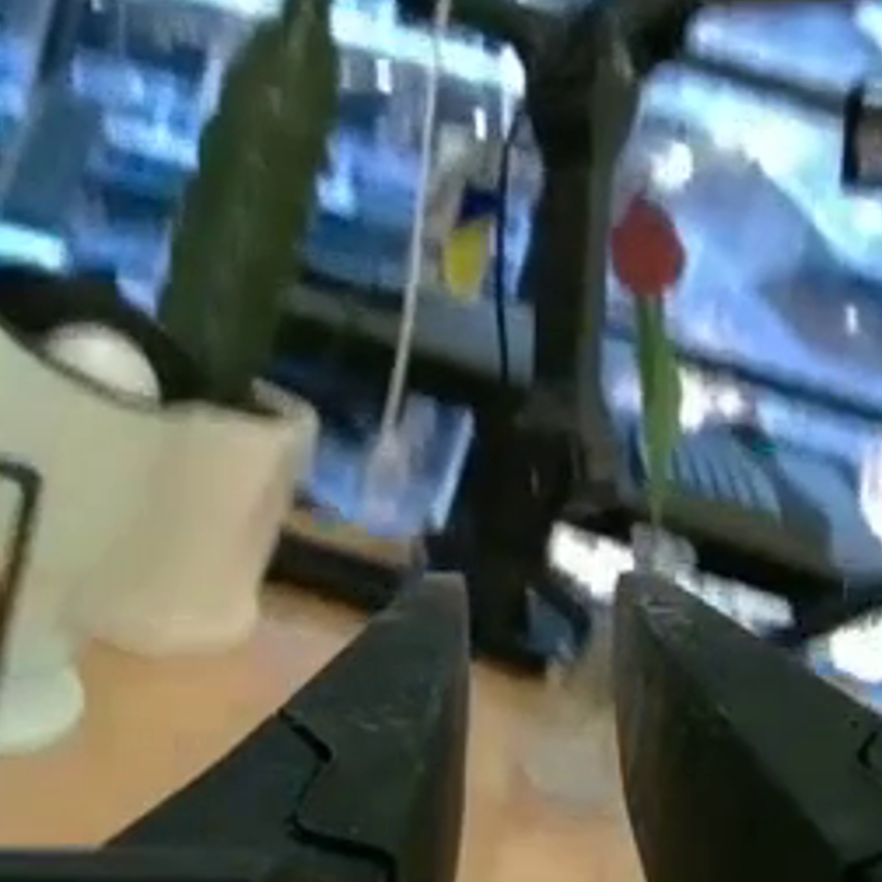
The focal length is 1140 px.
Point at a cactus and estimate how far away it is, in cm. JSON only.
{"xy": [267, 141], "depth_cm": 60.5}
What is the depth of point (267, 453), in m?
0.617
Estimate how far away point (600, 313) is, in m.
0.738
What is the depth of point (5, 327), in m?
0.440
